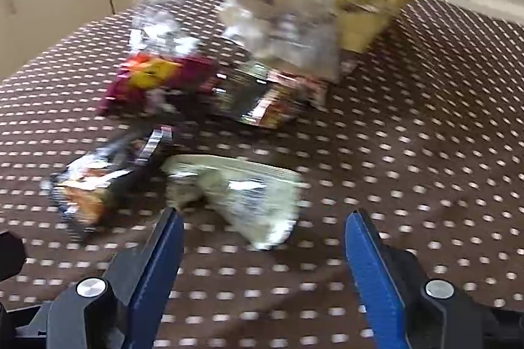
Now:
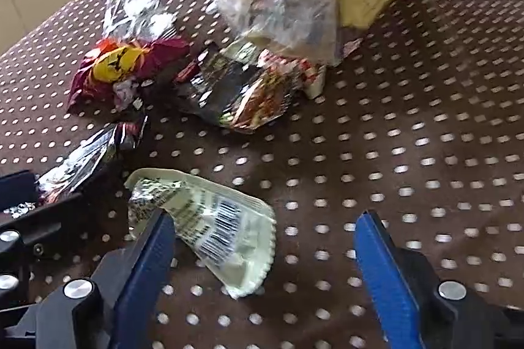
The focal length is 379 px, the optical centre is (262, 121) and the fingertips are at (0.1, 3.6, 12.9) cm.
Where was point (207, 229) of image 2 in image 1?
[237, 198]
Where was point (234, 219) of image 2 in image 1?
[261, 189]
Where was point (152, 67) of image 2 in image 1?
[182, 79]
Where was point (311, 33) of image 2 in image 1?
[316, 56]
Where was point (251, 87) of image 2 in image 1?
[265, 97]
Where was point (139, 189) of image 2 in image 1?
[177, 169]
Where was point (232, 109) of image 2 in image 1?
[250, 113]
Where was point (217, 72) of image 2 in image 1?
[236, 84]
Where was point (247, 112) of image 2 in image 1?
[265, 115]
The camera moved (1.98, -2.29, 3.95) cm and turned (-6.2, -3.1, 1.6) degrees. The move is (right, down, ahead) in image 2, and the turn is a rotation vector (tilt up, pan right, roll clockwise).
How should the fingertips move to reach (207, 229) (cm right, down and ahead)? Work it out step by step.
In image 1: (237, 198)
Lens distortion: small
Without the rotation = (237, 198) rotated by (6.2, 3.1, -1.6) degrees = (259, 156)
Parallax in y = 156 - 229 = -73 px
Pixels from centre = 156 - 121 = 35 px
Depth = (focal length * move down - pixels from centre * move ahead) / parallax = (379 * (-2.29) - 35 * 3.95) / (-73) = (-867.91 - 138.25) / (-73) = -1006.16 / (-73) = 13.8 cm
Right of the camera: about -2.1 cm
Down from the camera: about 4.1 cm
From the fingertips = (right, down, depth) - fingertips = (-2.1, 4.1, 13.8) - (0.1, 3.6, 12.9) = (-2.2, 0.5, 0.9) cm
Would closing now pinch that exact spot? maybe
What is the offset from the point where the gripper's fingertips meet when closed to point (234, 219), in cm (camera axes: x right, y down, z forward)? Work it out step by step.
In image 1: (261, 189)
Lens distortion: small
Without the rotation = (261, 189) rotated by (6.2, 3.1, -1.6) degrees = (283, 147)
Parallax in y = 147 - 219 = -72 px
Pixels from centre = 147 - 121 = 26 px
Depth = (focal length * move down - pixels from centre * move ahead) / parallax = (379 * (-2.29) - 26 * 3.95) / (-72) = (-867.91 - 102.7) / (-72) = -970.61 / (-72) = 13.5 cm
Right of the camera = (x - centre x) * depth / focal length = (234 - 262) * 13.5 / 379 = -1.0 cm
Down from the camera = (y - centre y) * depth / focal length = (219 - 121) * 13.5 / 379 = 3.5 cm
From the fingertips = (right, down, depth) - fingertips = (-1.0, 3.5, 13.5) - (0.1, 3.6, 12.9) = (-1.1, -0.1, 0.6) cm
Would closing now pinch that exact spot? maybe
